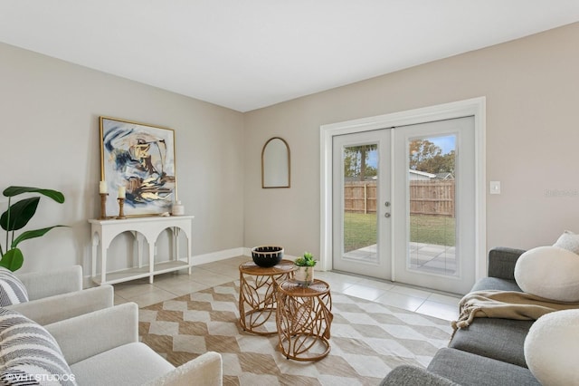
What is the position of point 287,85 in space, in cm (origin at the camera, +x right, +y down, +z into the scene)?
(-3, -141, 381)

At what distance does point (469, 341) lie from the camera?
1278 millimetres

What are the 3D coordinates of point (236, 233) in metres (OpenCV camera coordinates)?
(-0.90, 0.69, 4.94)

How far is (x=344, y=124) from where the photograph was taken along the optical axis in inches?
149

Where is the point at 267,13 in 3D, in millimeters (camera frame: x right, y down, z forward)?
(-174, -1414, 2277)

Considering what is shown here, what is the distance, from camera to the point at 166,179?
389 centimetres

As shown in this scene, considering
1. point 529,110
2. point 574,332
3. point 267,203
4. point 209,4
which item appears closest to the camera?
point 574,332

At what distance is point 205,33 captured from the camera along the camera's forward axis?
8.43 ft

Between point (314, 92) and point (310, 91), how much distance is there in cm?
8

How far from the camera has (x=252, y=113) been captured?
490cm

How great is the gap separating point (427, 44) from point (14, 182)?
4188 millimetres

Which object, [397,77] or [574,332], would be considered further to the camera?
[397,77]

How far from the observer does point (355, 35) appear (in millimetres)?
2596

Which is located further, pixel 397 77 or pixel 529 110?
pixel 397 77

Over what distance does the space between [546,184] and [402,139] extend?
1.40 metres

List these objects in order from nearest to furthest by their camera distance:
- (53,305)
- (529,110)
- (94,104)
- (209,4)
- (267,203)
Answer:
(53,305), (209,4), (529,110), (94,104), (267,203)

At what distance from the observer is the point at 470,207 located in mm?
3004

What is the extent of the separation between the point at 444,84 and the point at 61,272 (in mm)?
3663

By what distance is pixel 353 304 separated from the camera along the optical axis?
2.80 meters

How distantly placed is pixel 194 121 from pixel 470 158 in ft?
11.8

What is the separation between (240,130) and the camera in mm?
5012

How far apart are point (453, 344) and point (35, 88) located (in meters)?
4.09

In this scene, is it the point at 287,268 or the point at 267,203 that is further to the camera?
the point at 267,203
